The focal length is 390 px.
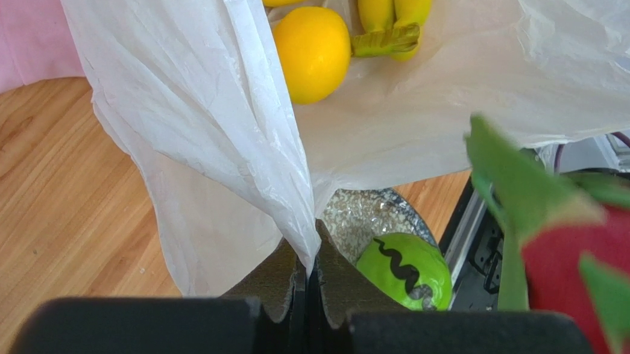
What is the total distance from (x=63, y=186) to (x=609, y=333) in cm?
28.0

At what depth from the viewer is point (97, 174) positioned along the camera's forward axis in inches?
10.13

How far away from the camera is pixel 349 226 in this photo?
0.362 m

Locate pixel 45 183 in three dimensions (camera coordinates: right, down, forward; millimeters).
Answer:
(-169, 4, 241)

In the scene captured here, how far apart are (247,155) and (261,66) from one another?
0.025m

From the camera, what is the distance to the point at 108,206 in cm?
26.0

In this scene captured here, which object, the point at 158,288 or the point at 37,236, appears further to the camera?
the point at 158,288

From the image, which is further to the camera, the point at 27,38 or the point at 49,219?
the point at 49,219

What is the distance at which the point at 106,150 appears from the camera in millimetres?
261

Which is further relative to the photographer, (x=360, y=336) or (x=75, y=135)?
(x=75, y=135)

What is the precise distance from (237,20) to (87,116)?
0.652 feet

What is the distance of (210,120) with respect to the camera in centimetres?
10.7

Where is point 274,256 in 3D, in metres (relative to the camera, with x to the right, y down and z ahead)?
(-0.011, 0.021, 0.102)

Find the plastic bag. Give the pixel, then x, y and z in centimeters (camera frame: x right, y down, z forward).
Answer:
[190,95], at (-3.4, -2.2, 10.7)

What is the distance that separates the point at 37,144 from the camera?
0.239 metres

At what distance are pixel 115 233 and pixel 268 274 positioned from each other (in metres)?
0.214

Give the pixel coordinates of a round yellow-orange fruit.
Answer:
(313, 50)

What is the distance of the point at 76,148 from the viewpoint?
251mm

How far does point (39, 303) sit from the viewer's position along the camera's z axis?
0.776ft
